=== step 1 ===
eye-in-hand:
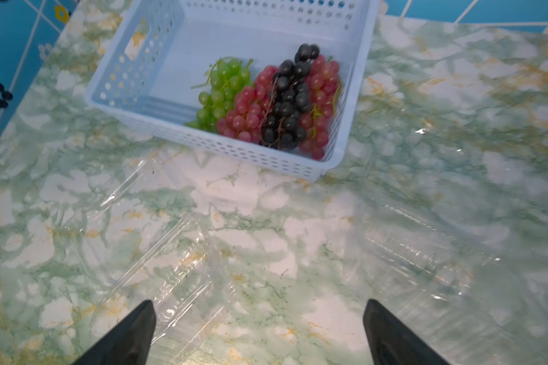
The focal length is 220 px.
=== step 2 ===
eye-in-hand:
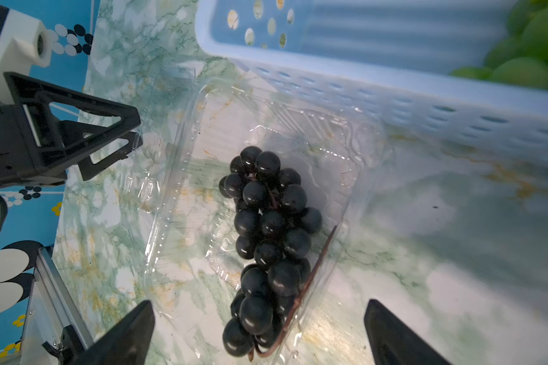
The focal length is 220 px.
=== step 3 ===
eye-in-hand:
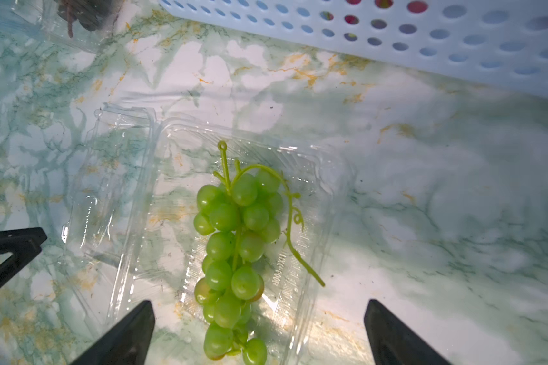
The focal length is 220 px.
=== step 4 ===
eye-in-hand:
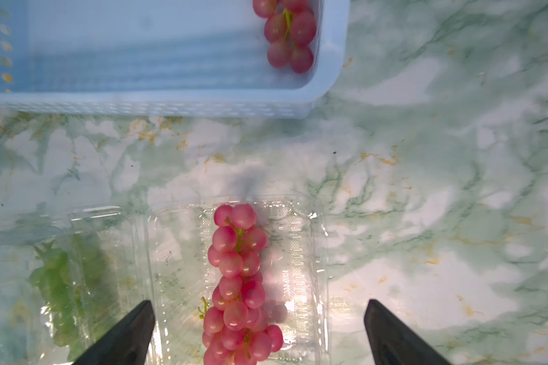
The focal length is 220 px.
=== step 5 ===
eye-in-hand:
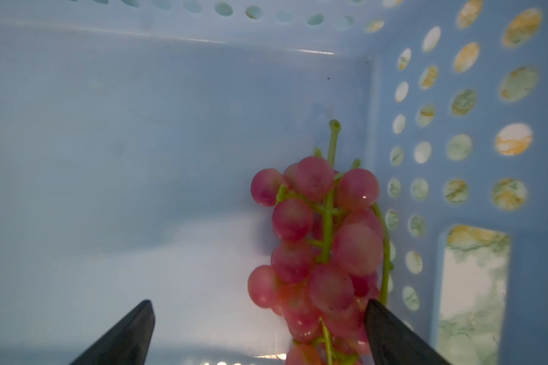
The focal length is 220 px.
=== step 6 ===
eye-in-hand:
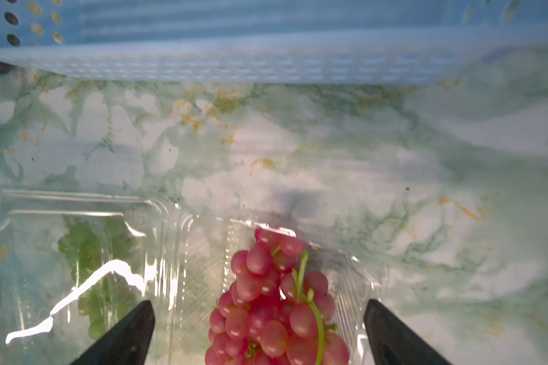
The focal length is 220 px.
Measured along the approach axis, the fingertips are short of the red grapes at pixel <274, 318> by 34 mm.
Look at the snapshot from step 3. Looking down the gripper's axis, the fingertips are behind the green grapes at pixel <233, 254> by 53 mm.
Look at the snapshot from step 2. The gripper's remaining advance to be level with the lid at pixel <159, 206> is 158 mm.
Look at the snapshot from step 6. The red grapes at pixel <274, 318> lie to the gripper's right.
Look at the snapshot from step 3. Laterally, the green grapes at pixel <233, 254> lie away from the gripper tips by 15 mm left.
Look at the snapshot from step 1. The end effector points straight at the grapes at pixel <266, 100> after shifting 16 mm right and 56 mm up.
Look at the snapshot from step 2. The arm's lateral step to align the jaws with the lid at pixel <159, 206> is 113 mm left.
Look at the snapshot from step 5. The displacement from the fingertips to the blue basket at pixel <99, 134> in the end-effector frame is 89 mm left, 59 mm up and 59 mm forward.
